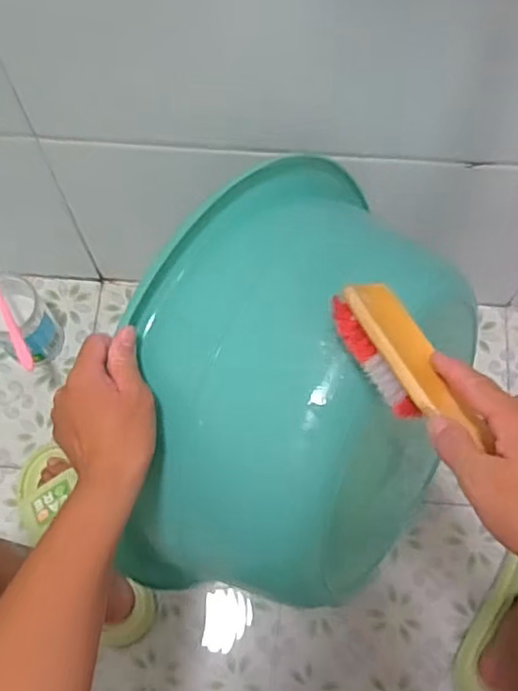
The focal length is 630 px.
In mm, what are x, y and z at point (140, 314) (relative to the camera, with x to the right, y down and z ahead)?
(-88, -19, 470)

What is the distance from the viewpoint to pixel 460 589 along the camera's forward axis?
78.4cm

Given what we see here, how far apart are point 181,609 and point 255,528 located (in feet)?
1.161

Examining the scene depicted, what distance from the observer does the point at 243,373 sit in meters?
0.466

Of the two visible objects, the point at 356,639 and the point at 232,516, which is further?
the point at 356,639

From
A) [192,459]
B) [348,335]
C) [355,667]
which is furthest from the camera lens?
[355,667]

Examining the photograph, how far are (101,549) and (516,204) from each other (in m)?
0.659

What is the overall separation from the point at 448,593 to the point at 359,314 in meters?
0.531

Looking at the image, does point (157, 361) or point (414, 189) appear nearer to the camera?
point (157, 361)

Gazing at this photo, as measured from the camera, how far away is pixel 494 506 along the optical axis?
12.12 inches

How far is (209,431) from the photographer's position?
1.516 feet

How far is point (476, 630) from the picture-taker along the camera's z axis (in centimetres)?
74.1

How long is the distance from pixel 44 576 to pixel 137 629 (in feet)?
1.527

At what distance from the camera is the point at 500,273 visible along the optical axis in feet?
2.933

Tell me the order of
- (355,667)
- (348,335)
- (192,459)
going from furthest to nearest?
(355,667) > (192,459) > (348,335)

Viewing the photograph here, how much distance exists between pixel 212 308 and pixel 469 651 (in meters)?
0.562

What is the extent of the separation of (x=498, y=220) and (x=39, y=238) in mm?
802

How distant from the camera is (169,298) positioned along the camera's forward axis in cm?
47.4

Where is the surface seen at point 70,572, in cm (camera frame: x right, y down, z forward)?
(-11.2, 13.5, 35.3)

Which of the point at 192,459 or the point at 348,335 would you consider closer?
the point at 348,335

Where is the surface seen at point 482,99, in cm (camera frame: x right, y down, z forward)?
(20.3, -21.7, 61.0)

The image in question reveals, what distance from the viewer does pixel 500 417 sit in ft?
1.100

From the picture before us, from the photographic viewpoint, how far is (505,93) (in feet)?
1.996
